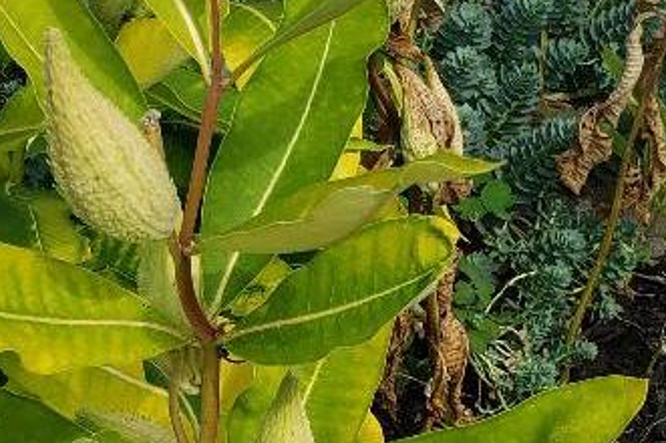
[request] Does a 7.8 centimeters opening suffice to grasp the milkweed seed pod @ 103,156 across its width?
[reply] yes
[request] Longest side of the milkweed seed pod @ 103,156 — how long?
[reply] Maybe 8.2 centimeters.
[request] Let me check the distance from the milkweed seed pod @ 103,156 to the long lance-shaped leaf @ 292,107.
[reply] ~15.9 centimeters
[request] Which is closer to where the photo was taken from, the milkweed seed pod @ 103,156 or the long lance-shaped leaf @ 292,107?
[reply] The milkweed seed pod, I think.
